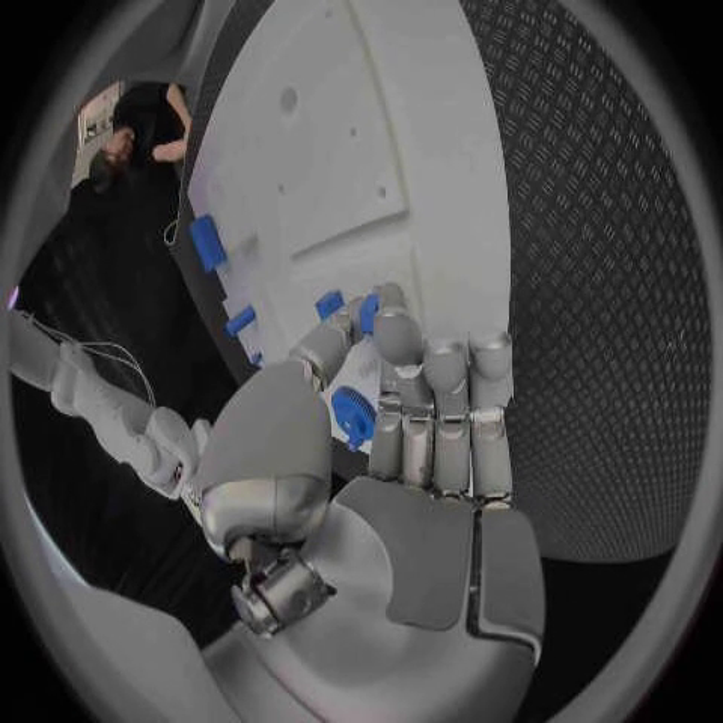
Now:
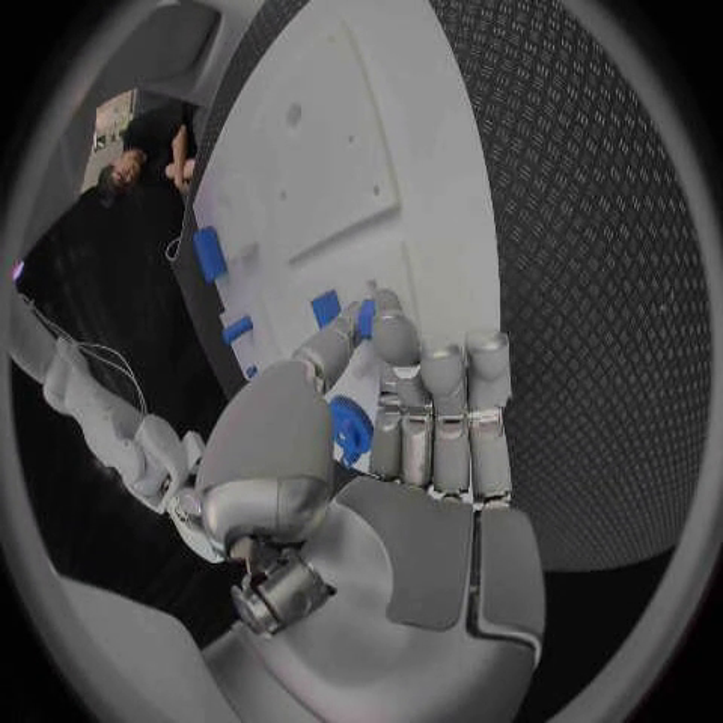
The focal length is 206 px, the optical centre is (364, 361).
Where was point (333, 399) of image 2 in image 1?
[336, 390]
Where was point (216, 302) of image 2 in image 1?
[217, 288]
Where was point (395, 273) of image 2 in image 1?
[402, 279]
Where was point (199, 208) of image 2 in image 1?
[194, 195]
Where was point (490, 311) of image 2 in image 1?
[497, 322]
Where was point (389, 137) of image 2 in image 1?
[396, 132]
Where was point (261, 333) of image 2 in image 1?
[266, 324]
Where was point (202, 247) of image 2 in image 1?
[200, 235]
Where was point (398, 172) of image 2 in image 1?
[406, 172]
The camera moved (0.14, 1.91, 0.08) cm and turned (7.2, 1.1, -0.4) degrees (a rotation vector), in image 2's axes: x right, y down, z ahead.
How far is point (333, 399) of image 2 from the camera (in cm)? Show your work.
In image 1: (336, 390)
Lens distortion: small
Without the rotation = (336, 390) rotated by (-7.2, -1.1, 0.4) degrees = (331, 417)
Parallax in y = 417 - 399 = 18 px
Pixels from centre = 417 - 361 = 56 px
Depth = (focal length * move down - pixels from centre * move ahead) / parallax = (206 * 1.91 - 56 * 0.08) / 18 = (393.46 - 4.48) / 18 = 388.98 / 18 = 21.6 cm
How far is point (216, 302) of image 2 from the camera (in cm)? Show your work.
In image 1: (217, 288)
Lens distortion: too large to triangulate
Depth by eye ~ 32.9 cm
